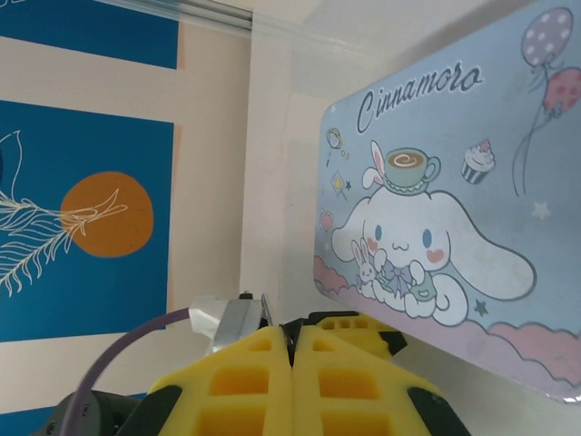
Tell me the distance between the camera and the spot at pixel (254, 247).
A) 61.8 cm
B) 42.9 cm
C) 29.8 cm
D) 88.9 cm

A) 61.8 cm

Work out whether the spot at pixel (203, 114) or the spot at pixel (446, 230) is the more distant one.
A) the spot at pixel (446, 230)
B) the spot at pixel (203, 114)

B) the spot at pixel (203, 114)

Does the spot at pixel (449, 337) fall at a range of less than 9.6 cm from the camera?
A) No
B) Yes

A) No

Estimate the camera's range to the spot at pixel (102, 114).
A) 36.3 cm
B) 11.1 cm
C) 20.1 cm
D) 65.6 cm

D) 65.6 cm

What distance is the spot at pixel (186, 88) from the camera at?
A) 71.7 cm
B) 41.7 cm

A) 71.7 cm

